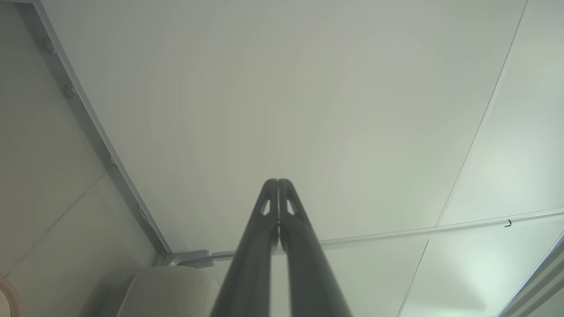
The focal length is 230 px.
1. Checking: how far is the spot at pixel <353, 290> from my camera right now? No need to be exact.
From the lens, the spot at pixel <353, 290> is about 1.05 m away.
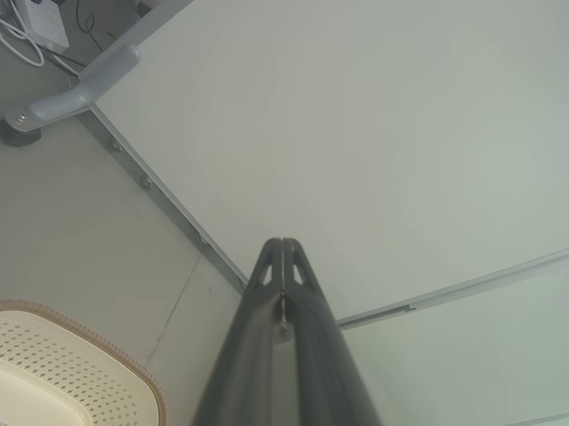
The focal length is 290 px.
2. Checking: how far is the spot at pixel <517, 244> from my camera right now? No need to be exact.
From the lens, the spot at pixel <517, 244> is about 0.71 m away.
